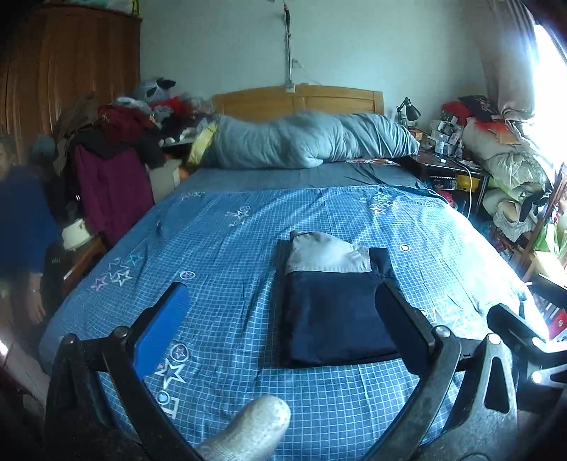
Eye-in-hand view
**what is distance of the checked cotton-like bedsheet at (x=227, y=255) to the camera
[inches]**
Approximately 24.4 inches

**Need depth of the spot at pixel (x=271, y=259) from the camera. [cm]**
Approximately 59.6 centimeters

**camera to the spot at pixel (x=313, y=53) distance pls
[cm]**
Approximately 134.7 centimeters

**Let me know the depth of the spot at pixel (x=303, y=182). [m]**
Approximately 1.091 meters

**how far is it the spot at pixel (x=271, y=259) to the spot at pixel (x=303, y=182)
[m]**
Approximately 0.614 meters

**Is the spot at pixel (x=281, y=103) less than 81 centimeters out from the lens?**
Nope

